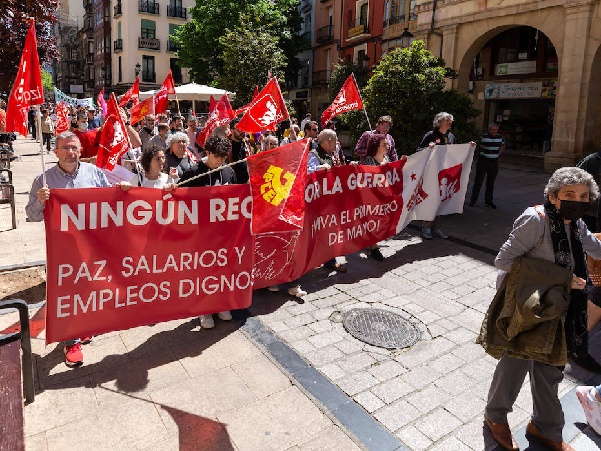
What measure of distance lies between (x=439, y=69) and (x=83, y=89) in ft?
241

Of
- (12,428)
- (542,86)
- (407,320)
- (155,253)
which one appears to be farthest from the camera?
(542,86)

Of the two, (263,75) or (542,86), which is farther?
(263,75)

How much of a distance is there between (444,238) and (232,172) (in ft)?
14.2

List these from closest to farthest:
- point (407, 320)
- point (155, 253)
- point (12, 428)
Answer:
point (12, 428)
point (155, 253)
point (407, 320)

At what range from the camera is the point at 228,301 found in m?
4.16

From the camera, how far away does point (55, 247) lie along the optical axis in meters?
3.24

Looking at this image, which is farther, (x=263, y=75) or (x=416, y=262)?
(x=263, y=75)

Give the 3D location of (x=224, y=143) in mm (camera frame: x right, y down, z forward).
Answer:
(-711, -765, 4475)

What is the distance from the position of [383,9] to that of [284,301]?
26.9m

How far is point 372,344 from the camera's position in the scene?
437 cm

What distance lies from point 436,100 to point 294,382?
7682mm

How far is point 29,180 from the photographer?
1178cm

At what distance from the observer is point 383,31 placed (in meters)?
27.7

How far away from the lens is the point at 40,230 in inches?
282

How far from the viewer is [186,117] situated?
69.7 ft

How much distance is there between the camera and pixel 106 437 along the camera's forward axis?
9.56 ft

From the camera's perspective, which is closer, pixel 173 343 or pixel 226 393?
pixel 226 393

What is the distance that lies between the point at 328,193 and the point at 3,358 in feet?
12.0

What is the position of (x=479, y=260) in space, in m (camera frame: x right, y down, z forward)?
(2.48, 0.49, 6.97)

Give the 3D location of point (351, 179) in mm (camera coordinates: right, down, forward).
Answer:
(597, -549, 5817)

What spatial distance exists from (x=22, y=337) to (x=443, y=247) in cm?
601

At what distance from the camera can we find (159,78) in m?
51.0
